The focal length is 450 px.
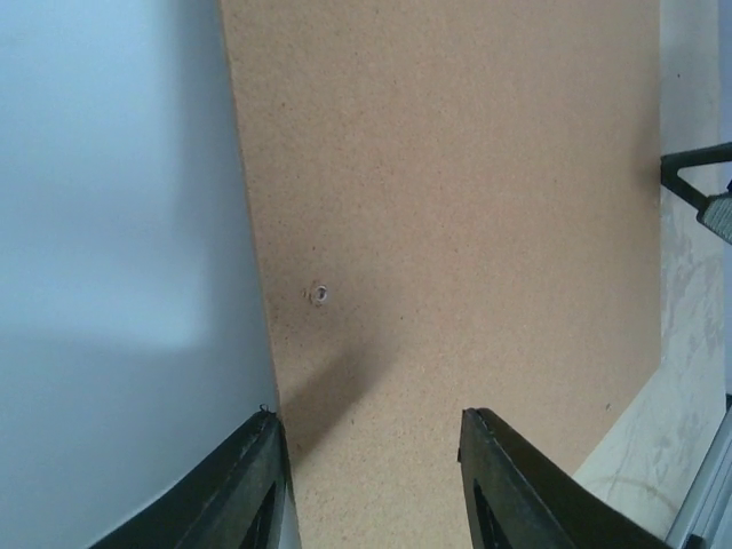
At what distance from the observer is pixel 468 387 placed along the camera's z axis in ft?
0.52

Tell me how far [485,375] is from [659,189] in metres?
0.23

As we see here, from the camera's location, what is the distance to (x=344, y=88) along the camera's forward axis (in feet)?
0.38

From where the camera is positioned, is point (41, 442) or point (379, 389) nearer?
point (41, 442)

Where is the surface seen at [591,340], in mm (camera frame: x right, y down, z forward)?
(118, 34, 233)

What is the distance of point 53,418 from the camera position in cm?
8.8

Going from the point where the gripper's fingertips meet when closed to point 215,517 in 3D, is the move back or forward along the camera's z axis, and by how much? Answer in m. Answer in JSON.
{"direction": "back", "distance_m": 0.036}

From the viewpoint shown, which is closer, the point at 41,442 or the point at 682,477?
the point at 41,442

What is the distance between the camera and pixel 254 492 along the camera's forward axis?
76 millimetres

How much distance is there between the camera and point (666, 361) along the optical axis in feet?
1.12

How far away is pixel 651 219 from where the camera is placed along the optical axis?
0.29 m

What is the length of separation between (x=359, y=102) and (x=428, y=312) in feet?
0.21

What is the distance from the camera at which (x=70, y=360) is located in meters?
0.09

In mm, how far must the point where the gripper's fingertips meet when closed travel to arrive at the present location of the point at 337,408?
23

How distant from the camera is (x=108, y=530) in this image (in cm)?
9.6

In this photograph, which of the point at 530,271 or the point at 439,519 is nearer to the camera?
the point at 439,519

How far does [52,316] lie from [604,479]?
305mm

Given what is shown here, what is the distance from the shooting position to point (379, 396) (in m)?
0.13

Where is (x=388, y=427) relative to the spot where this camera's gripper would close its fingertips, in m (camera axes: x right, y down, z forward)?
(0.005, 0.010, 0.034)

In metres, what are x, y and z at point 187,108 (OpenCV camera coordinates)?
(-0.041, -0.038, 0.101)

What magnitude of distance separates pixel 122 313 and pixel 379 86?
3.44 inches

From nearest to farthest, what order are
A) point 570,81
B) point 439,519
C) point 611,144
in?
point 439,519, point 570,81, point 611,144

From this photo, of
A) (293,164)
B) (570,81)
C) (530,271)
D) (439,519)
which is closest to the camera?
(293,164)

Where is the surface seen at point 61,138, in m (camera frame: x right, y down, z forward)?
(-0.060, -0.027, 0.086)

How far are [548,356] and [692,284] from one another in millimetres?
263

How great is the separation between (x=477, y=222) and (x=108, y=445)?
0.13 metres

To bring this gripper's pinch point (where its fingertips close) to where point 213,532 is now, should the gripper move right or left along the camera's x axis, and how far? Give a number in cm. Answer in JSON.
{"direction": "left", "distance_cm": 2.2}
